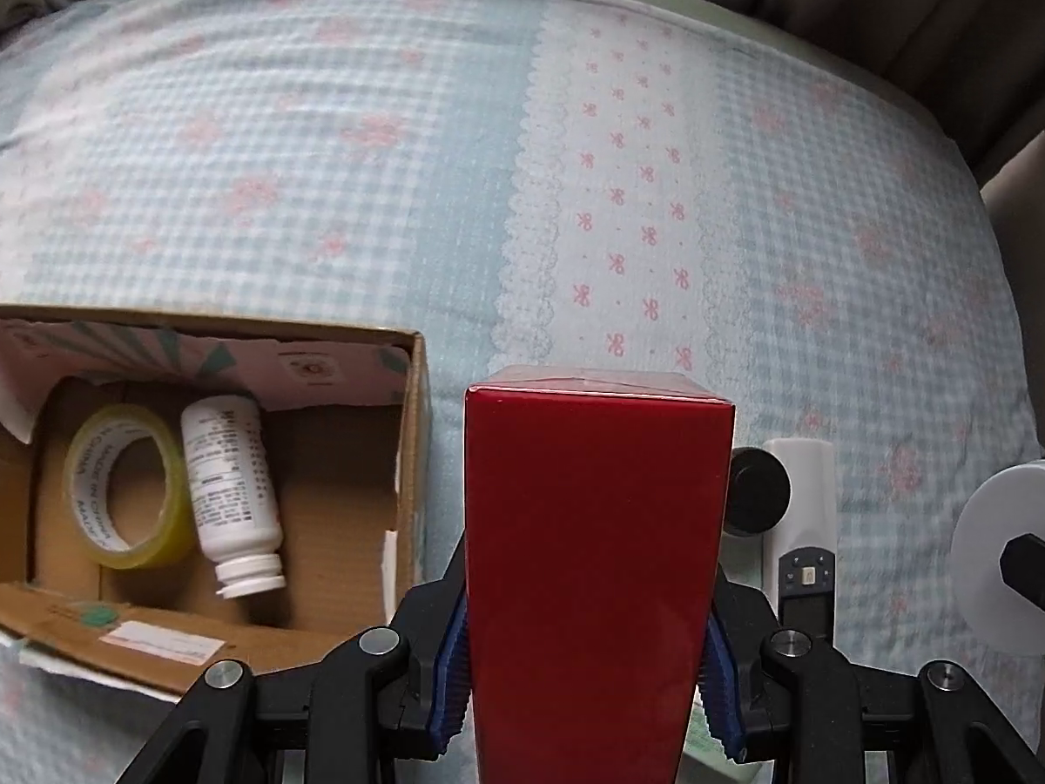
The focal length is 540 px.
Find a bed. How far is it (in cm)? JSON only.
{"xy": [324, 161], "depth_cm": 34.1}
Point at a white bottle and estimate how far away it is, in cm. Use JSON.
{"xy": [232, 496], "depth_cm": 23.0}
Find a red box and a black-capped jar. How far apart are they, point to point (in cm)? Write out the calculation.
Red box: pixel (597, 596), depth: about 8.4 cm
Black-capped jar: pixel (758, 490), depth: about 29.9 cm
Difference in the image plane: about 10.0 cm
Depth difference = 29.9 - 8.4 = 21.5 cm
Straight-line distance = sqrt(difference in the image plane^2 + depth difference^2) = sqrt(10.0^2 + 21.5^2) = 23.7 cm
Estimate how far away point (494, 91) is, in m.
0.396
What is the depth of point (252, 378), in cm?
24.2
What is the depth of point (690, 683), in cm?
8.7
